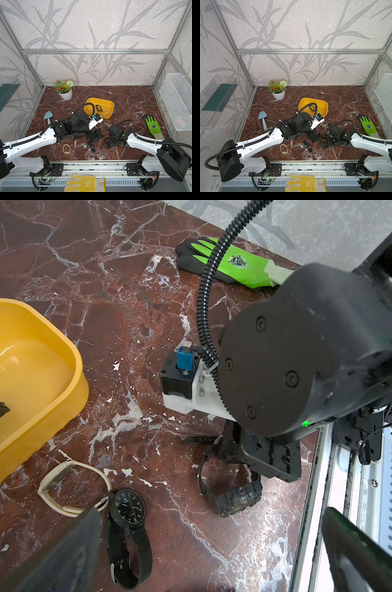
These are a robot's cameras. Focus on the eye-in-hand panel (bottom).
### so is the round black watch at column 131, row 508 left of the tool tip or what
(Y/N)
Y

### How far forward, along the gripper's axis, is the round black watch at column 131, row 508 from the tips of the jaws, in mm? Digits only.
96

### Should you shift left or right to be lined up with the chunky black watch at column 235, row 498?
right

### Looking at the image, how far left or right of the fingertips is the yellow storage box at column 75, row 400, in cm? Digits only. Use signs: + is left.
15.6

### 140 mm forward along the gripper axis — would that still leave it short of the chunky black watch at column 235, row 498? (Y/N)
N

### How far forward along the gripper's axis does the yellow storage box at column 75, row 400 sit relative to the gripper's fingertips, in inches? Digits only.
6.2

